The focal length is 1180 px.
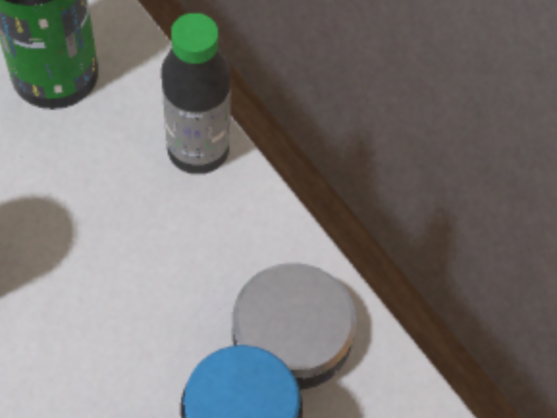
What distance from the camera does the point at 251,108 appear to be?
1725 millimetres

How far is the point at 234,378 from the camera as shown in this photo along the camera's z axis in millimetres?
697

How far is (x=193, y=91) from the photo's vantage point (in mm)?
793

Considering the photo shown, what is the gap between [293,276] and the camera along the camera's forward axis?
81.4 centimetres

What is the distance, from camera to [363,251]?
1627 millimetres

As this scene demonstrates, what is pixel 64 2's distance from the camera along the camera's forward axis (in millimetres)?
808

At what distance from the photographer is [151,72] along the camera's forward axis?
927mm

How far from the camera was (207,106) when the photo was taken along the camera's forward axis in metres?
0.808
